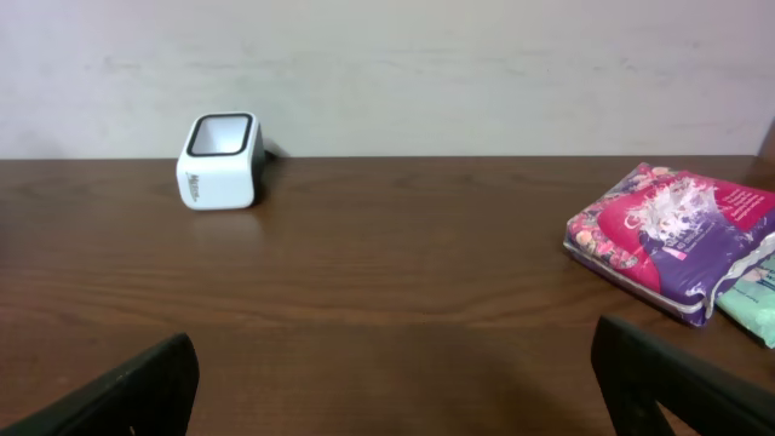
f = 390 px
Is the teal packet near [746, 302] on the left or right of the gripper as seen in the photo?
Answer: right
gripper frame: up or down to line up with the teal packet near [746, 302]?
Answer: down
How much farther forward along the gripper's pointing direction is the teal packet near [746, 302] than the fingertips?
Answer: about 7.1 inches
